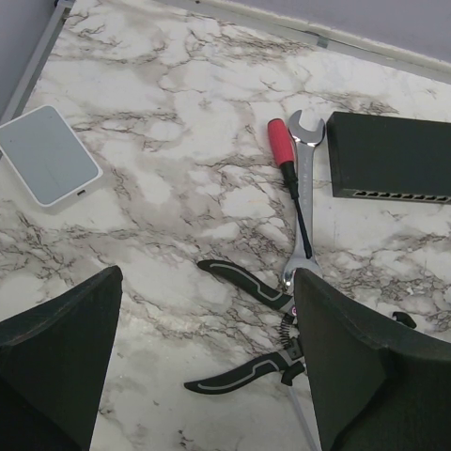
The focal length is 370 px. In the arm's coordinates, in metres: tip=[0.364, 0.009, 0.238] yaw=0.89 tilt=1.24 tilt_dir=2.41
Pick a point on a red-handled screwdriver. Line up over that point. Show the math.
Red-handled screwdriver: at (280, 138)
Spot straight below the gripper: (183, 329)
Error right in the image ≈ 0.102 m
Error up in the image ≈ 0.210 m
Image right, in the arm's axes = (cos(yaw), sin(yaw)) = (cos(0.89), sin(0.89)) = (0.629, 0.777)
Image up, in the arm's axes = (-sin(yaw), cos(yaw)) = (-0.777, 0.629)
Move = error right × image right + error up × image up = 0.102 × (0.629, 0.777) + 0.210 × (-0.777, 0.629) = (-0.099, 0.211) m
Target = tip + move = (0.364, 0.009) + (-0.099, 0.211) = (0.265, 0.220) m
Length of the move = √((-0.099)² + 0.211²) = 0.233 m
Lined up to begin with (within 0.02 m)? 0.233 ≥ 0.02, so no
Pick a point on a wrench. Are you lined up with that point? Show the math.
Wrench: at (307, 140)
Spot straight below the gripper: (183, 329)
Error right in the image ≈ 0.137 m
Error up in the image ≈ 0.217 m
Image right, in the arm's axes = (cos(yaw), sin(yaw)) = (cos(0.89), sin(0.89)) = (0.629, 0.777)
Image up, in the arm's axes = (-sin(yaw), cos(yaw)) = (-0.777, 0.629)
Move = error right × image right + error up × image up = 0.137 × (0.629, 0.777) + 0.217 × (-0.777, 0.629) = (-0.082, 0.243) m
Target = tip + move = (0.364, 0.009) + (-0.082, 0.243) = (0.282, 0.252) m
Length of the move = √((-0.082)² + 0.243²) = 0.256 m
Lined up (within 0.02 m)? 0.256 ≥ 0.02, so no
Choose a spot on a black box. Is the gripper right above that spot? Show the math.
Black box: at (395, 159)
Spot straight below the gripper: (183, 329)
Error right in the image ≈ 0.232 m
Error up in the image ≈ 0.188 m
Image right, in the arm's axes = (cos(yaw), sin(yaw)) = (cos(0.89), sin(0.89)) = (0.629, 0.777)
Image up, in the arm's axes = (-sin(yaw), cos(yaw)) = (-0.777, 0.629)
Move = error right × image right + error up × image up = 0.232 × (0.629, 0.777) + 0.188 × (-0.777, 0.629) = (0.000, 0.299) m
Target = tip + move = (0.364, 0.009) + (0.000, 0.299) = (0.364, 0.308) m
Length of the move = √(0.000² + 0.299²) = 0.299 m
Lined up (within 0.02 m)? 0.299 ≥ 0.02, so no
